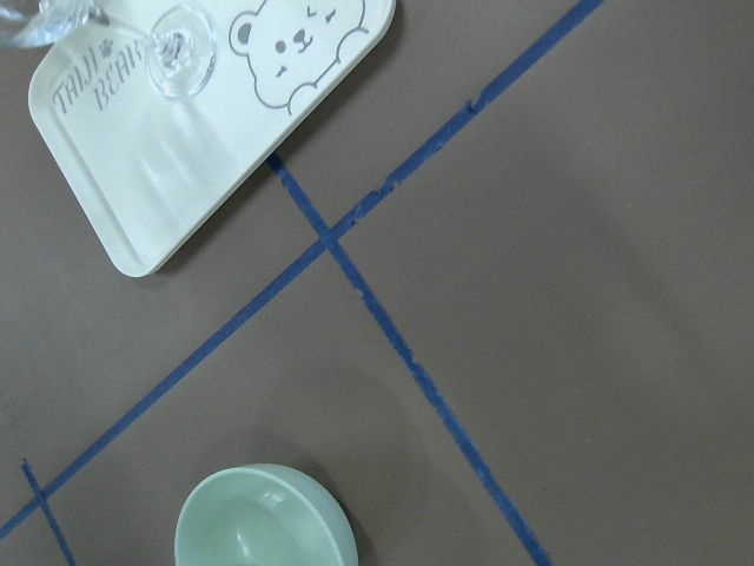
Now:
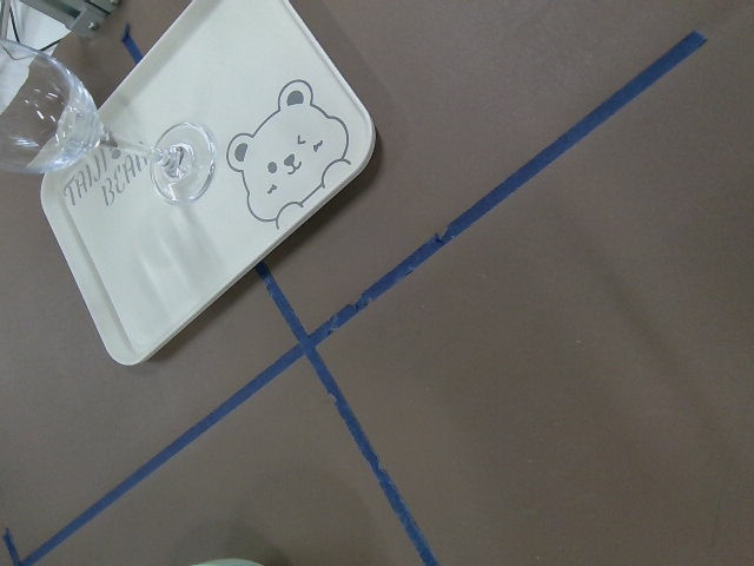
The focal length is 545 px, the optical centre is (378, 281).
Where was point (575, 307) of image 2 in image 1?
[628, 167]
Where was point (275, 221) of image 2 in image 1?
[286, 106]
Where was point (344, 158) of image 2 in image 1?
[361, 27]
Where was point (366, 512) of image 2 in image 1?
[402, 408]
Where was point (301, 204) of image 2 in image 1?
[314, 84]
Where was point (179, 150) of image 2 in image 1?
[177, 36]
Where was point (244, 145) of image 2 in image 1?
[248, 25]
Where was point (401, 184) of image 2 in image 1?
[425, 51]
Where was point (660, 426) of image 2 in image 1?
[725, 289]
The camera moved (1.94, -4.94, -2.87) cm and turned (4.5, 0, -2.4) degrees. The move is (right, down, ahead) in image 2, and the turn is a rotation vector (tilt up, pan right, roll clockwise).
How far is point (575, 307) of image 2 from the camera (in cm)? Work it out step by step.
Match in image 1: (628, 167)
Lens distortion: small
With the camera's turn undone = (628, 167) rotated by (-4.5, 0, 2.4) degrees = (629, 221)
Parallax in y = 221 - 307 = -86 px
Pixels from centre = 221 - 281 = -60 px
Depth = (focal length * move down - pixels from centre * move ahead) / parallax = (545 * (-4.94) - (-60) * (-2.87)) / (-86) = (-2692.3 - 172.2) / (-86) = -2864.5 / (-86) = 33.3 cm
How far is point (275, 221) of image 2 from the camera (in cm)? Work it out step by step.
Match in image 1: (286, 106)
Lens distortion: small
With the camera's turn undone = (286, 106) rotated by (-4.5, 0, 2.4) degrees = (294, 149)
Parallax in y = 149 - 221 = -72 px
Pixels from centre = 149 - 281 = -132 px
Depth = (focal length * move down - pixels from centre * move ahead) / parallax = (545 * (-4.94) - (-132) * (-2.87)) / (-72) = (-2692.3 - 378.84) / (-72) = -3071.14 / (-72) = 42.7 cm
